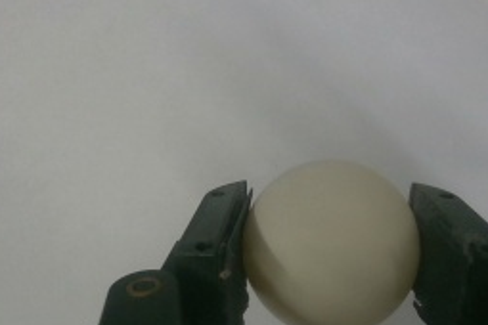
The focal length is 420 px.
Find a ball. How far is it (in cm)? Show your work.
Pixel: (328, 247)
Opposite edges: (245, 248), (418, 248)
Apparent size = 418 - 245 = 173 px
Real size ≈ 3.7 cm
Depth = focal length * real size / apparent size = 420 * 3.7 / 173 = 9.0 cm
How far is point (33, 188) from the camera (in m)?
0.200
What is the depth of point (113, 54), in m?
0.218
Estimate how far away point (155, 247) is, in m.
0.192
